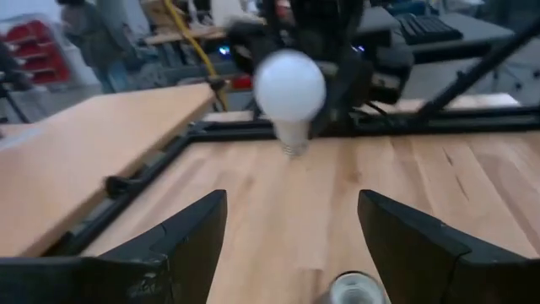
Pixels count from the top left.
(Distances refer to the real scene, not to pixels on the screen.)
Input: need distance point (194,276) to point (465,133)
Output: 57.7 cm.
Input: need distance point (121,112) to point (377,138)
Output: 92.4 cm.
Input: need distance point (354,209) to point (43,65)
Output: 658.5 cm.
